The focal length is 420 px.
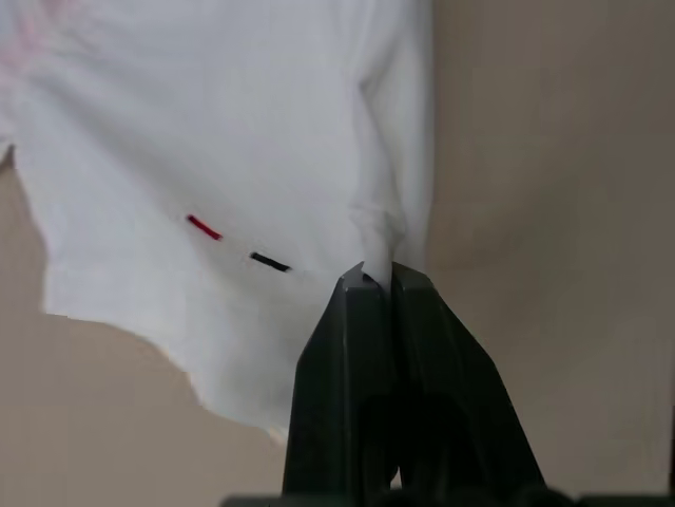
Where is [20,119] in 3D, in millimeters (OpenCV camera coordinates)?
(-142, -62, 184)

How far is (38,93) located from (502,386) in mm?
218

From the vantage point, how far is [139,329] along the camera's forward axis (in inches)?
6.60

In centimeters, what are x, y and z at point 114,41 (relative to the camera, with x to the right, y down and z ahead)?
(-9.5, -9.2, 17.5)

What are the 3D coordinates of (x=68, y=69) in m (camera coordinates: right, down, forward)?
(-0.118, -0.083, 0.181)

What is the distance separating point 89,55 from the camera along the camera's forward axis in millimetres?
179

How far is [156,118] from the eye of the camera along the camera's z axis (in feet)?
0.567

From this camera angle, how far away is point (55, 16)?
183 mm

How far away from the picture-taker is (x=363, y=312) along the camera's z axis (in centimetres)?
7.2

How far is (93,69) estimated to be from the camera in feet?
0.586

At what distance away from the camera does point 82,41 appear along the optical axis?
0.586 feet

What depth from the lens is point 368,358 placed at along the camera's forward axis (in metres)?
0.064

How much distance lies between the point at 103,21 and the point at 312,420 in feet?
0.642

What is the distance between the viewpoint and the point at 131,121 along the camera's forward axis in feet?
0.574

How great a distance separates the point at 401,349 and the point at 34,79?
0.208 m

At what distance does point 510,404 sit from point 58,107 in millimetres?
208
